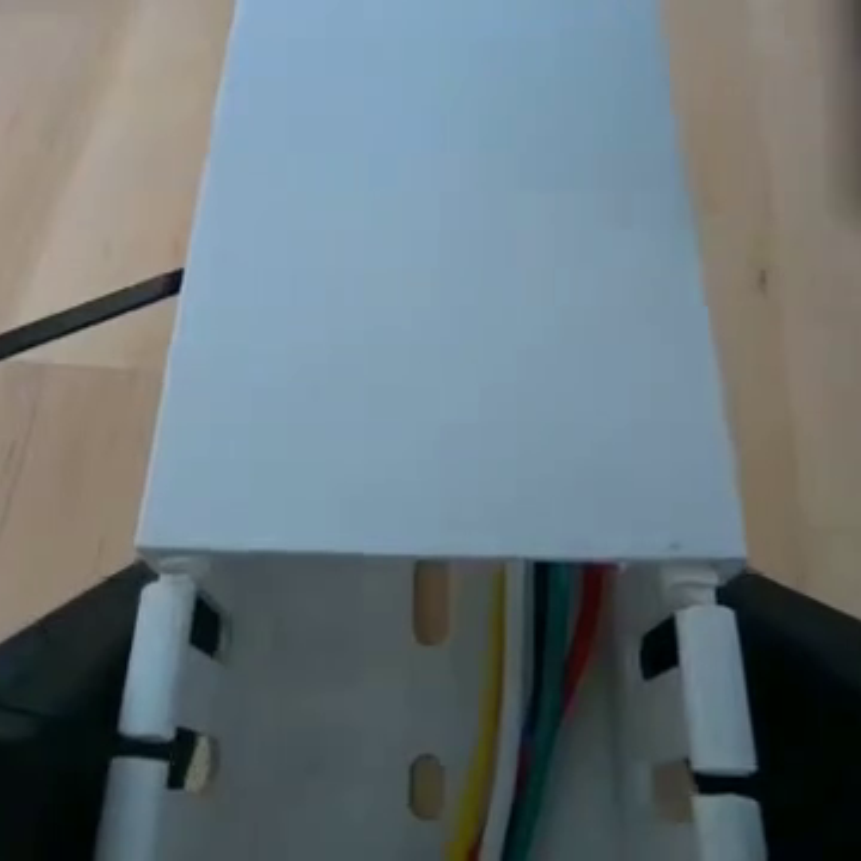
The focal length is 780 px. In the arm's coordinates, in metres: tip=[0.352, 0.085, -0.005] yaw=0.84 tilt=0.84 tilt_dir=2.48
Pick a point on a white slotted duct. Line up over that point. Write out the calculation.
White slotted duct: at (326, 713)
Going straight down, the gripper lands at: (441, 574)
Gap right in the image ~ -0.017 m
Gap up in the image ~ -0.017 m
Image right, in the arm's axes = (cos(yaw), sin(yaw)) = (cos(0.84), sin(0.84)) = (0.667, 0.745)
Image up, in the arm's axes = (-sin(yaw), cos(yaw)) = (-0.745, 0.667)
Move = gap right * image right + gap up * image up = -0.017 * (0.667, 0.745) + (-0.017) * (-0.745, 0.667) = (0.001, -0.024) m
Goal = tip + move = (0.352, 0.085) + (0.001, -0.024) = (0.353, 0.061) m
Length of the move = sqrt(0.001**2 + (-0.024)**2) = 0.024 m
Lined up to begin with (within 0.02 m)? 0.024 >= 0.02, so no
